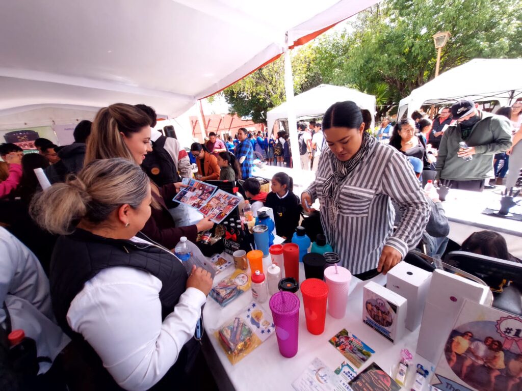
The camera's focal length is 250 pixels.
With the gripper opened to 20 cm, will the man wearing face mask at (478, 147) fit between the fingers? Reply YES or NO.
NO

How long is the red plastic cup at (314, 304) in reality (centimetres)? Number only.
17.8

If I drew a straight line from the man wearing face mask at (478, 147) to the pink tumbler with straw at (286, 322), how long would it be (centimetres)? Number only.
219.5

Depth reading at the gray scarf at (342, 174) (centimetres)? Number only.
111.5

